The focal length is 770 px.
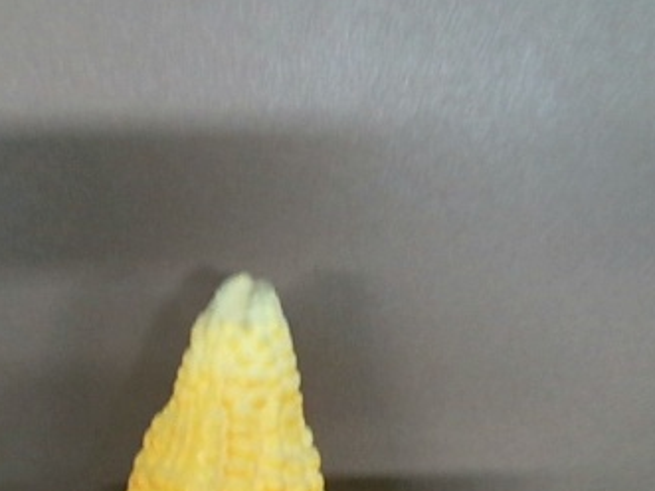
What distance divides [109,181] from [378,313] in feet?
0.208

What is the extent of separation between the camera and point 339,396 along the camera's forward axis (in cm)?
16.8

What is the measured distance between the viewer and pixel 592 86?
0.162 m

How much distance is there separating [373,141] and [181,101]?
40mm

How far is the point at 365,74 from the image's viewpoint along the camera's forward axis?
0.158 metres

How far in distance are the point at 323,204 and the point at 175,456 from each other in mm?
59

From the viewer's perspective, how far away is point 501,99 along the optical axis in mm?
161

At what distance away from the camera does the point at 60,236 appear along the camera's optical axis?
158 millimetres

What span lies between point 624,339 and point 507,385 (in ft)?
0.089

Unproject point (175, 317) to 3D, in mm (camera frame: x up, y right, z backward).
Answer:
(-16, -33, -162)

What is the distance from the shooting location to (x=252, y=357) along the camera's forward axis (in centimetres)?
14.0

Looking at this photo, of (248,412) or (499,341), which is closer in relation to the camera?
(248,412)

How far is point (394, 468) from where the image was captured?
0.172 m

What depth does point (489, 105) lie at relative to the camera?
16.1cm

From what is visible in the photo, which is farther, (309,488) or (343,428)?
(343,428)

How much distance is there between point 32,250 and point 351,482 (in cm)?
8.7

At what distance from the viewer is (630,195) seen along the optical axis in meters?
0.166

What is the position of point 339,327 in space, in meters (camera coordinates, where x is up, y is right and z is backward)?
(-0.018, 0.002, -0.165)

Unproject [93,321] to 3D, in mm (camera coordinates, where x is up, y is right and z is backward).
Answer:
(-16, -50, -161)

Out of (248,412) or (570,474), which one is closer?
(248,412)

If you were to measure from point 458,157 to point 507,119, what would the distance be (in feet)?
0.041
